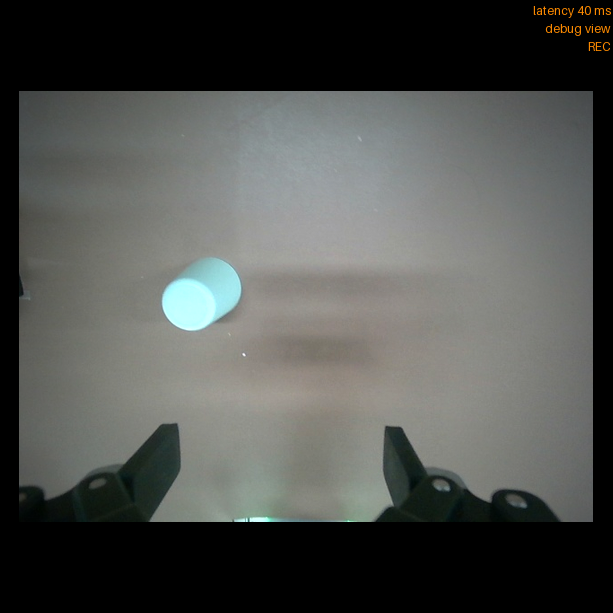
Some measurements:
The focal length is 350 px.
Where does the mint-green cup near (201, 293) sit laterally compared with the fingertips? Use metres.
0.095 metres to the left, approximately.
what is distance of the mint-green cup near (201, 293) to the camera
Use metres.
Its depth is about 0.350 metres.
